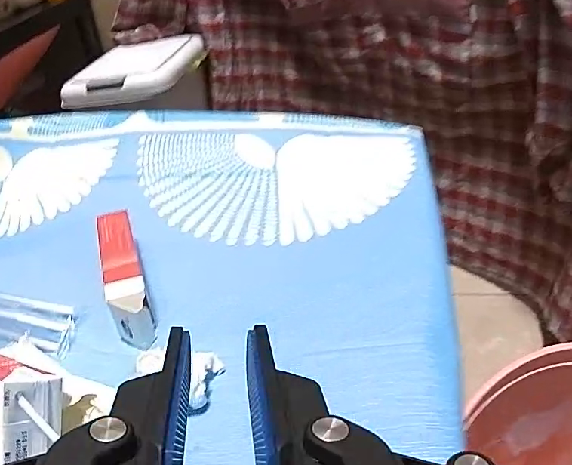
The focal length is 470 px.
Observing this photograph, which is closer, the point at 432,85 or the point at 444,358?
the point at 444,358

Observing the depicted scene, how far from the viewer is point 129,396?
8.5cm

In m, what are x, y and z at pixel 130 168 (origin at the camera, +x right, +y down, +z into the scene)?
(-0.153, -0.064, 0.441)

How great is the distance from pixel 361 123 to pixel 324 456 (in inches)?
17.10

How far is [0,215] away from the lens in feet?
1.335

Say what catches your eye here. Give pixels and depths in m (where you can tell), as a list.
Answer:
- box (124, 275): 0.281 m
- table (331, 279): 0.308 m
- tissue (203, 374)

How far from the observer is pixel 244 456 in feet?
0.688

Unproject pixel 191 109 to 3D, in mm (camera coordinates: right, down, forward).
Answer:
(-160, -212, 770)

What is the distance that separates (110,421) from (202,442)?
16.2cm

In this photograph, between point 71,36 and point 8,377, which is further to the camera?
point 71,36

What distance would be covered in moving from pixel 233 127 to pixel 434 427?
35.3 cm

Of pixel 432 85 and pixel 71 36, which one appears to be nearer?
pixel 432 85

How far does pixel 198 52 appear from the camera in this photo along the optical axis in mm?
741

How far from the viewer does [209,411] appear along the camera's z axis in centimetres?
23.4

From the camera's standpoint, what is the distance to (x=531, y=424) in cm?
33.1

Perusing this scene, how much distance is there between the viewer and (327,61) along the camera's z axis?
0.734 m

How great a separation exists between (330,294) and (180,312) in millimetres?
99

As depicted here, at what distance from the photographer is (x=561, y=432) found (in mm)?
331
